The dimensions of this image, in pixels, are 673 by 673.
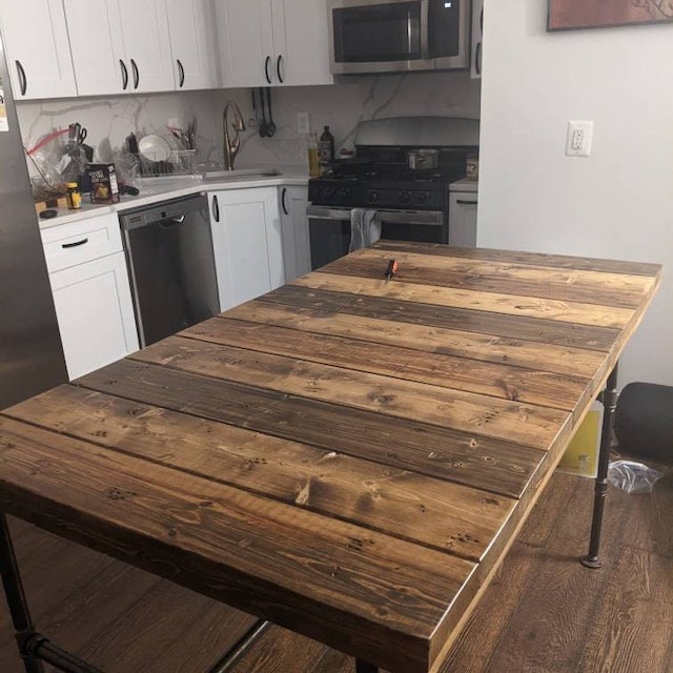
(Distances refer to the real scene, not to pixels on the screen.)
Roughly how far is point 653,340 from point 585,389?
1.71 metres

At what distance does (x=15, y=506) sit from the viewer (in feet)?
3.52

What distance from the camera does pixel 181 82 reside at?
397 centimetres

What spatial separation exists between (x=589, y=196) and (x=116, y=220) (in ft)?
6.75

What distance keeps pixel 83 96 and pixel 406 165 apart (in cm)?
176

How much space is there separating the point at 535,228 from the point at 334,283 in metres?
1.25

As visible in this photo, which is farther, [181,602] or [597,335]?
[181,602]

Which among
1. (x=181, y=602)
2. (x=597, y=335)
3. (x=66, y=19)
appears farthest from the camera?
(x=66, y=19)

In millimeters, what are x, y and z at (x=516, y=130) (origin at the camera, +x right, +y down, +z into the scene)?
(700, -798, 2770)

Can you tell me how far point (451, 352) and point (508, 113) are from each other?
5.37ft

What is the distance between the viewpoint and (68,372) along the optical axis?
3150 mm

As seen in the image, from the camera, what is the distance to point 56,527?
1.03m

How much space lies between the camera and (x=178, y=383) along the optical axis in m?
1.36

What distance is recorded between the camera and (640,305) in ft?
5.62

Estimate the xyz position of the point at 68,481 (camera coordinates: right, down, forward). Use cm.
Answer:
(-39, 21, 105)

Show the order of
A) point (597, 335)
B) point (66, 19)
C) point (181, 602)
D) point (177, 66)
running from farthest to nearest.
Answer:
1. point (177, 66)
2. point (66, 19)
3. point (181, 602)
4. point (597, 335)

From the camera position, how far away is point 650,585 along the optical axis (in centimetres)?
203

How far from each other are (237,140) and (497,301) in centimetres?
318

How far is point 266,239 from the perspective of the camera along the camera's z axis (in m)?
4.13

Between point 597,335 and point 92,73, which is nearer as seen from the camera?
point 597,335

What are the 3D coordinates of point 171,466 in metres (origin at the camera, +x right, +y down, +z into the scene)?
(-0.25, 0.19, 1.07)

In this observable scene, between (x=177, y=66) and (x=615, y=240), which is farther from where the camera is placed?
(x=177, y=66)

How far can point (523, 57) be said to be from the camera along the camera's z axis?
105 inches
